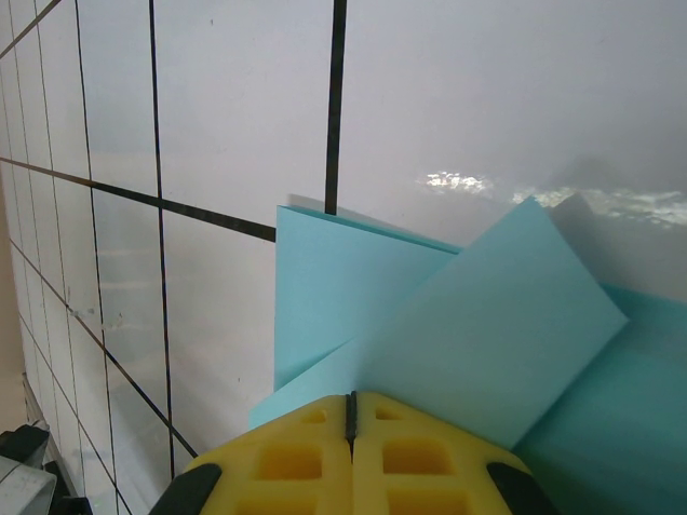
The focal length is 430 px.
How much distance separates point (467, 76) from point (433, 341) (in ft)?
0.149

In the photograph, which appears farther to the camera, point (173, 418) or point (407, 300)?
point (173, 418)

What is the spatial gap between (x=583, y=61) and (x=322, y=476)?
0.068 meters

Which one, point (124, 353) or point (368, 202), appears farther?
point (124, 353)

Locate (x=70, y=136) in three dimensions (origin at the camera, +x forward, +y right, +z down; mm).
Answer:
(257, -165, -73)

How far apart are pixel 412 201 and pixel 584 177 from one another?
30 millimetres

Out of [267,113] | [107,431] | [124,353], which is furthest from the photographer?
[107,431]

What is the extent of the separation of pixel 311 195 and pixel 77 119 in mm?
212

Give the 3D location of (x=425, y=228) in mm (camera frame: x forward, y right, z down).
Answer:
(78, 15, -5)

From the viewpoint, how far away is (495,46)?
0.065 meters

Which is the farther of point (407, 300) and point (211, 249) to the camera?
point (211, 249)

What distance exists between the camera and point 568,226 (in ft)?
0.198

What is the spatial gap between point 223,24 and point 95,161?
0.145 metres

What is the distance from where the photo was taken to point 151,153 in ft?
0.550

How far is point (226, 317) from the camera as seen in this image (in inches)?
5.44

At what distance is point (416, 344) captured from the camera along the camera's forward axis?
80mm

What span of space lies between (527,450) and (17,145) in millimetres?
500

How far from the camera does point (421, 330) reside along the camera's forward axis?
0.259 feet

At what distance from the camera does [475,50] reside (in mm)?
67

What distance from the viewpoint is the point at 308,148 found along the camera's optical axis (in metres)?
0.099

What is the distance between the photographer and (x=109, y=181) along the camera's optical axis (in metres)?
0.211

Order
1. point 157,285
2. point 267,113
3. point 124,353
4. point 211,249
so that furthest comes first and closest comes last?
point 124,353 > point 157,285 > point 211,249 > point 267,113

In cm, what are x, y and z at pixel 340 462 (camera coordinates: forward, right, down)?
(6.3, 0.0, 3.1)
